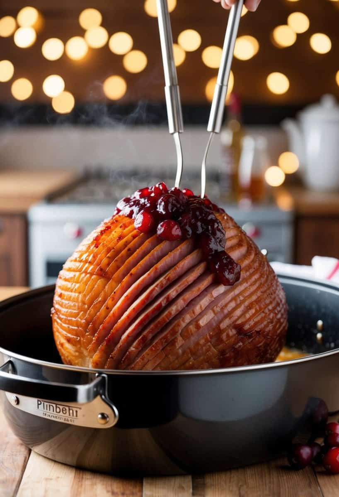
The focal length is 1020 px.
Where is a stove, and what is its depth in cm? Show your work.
Position in the image: (102, 201)
Opposite edges: (28, 221), (291, 213)
Apparent span = sqrt((291 - 28)**2 + (221 - 213)**2) = 263 px
Actual span ~ 76.0 cm
Depth = focal length * actual span / apparent span = 1020 * 76.0 / 263 = 294.8 cm
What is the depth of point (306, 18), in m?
3.530
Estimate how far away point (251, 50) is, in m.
3.578
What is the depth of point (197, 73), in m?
3.602
